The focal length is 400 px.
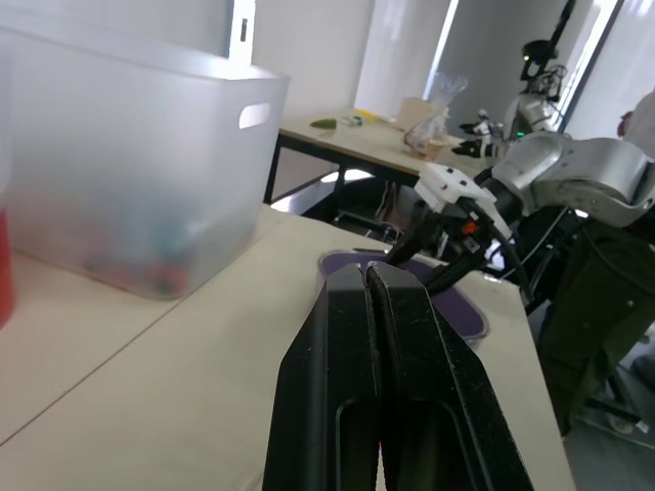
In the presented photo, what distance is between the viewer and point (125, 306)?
15.58 inches

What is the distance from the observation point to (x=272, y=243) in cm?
58.6

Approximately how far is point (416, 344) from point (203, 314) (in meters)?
0.381

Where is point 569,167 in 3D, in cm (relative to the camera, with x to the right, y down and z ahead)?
(21.6, -7.0, 35.7)

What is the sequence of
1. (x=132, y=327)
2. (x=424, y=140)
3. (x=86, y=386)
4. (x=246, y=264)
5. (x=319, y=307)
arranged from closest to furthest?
(x=319, y=307) → (x=86, y=386) → (x=132, y=327) → (x=246, y=264) → (x=424, y=140)

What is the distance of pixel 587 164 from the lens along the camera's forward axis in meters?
0.347

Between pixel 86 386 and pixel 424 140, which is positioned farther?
pixel 424 140

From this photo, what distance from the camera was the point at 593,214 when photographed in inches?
14.09

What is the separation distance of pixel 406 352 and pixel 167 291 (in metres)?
0.390

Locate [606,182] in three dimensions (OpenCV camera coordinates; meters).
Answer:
(0.232, -0.052, 0.332)

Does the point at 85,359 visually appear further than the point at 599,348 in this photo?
No

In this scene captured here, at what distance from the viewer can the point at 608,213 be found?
1.138 feet

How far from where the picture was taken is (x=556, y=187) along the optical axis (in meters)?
0.366

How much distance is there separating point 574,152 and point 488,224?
0.385 feet

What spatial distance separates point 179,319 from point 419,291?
0.368 m

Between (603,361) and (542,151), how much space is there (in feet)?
2.812

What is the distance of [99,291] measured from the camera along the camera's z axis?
0.406m

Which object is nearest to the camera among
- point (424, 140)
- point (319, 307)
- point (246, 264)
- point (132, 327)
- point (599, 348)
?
point (319, 307)

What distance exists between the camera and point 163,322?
0.388m

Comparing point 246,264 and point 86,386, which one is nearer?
point 86,386

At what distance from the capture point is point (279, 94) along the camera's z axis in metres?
0.482

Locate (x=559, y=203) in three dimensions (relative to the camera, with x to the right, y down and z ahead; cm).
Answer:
(21.7, -4.0, 37.5)
